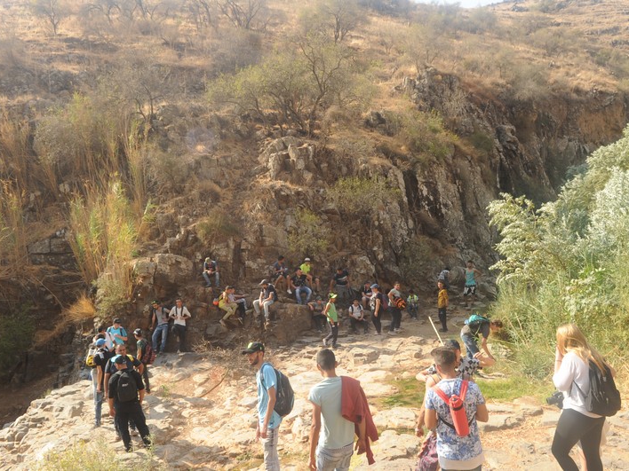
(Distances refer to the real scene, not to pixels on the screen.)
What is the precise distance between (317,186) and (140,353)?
29.6ft

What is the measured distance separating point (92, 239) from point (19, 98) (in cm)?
1056

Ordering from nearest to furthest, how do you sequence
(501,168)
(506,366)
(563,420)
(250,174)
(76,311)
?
(563,420), (506,366), (76,311), (250,174), (501,168)

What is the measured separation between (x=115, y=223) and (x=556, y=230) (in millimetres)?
11434

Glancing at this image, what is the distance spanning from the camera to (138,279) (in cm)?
1174

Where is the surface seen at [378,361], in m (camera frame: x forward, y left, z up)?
(9.41, -1.36, -2.66)

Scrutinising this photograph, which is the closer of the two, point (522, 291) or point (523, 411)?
point (523, 411)

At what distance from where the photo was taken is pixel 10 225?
46.2 ft

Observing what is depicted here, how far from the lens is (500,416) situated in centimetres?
574

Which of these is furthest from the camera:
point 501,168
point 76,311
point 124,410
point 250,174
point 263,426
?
point 501,168

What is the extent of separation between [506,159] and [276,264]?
585 inches

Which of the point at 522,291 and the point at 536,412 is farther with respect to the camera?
the point at 522,291

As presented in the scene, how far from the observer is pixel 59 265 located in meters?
13.8

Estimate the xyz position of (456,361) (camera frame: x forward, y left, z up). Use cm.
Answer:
(319, -102, -91)

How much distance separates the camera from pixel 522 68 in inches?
1072

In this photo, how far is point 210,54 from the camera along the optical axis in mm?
26277

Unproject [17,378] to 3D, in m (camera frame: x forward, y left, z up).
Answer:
(11.90, 7.84, -3.77)

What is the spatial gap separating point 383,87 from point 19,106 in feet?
54.4

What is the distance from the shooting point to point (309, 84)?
1833cm

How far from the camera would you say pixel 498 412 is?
591 centimetres

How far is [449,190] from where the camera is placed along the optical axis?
18.2 metres

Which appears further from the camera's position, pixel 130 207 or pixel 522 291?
pixel 130 207

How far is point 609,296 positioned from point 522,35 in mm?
42027
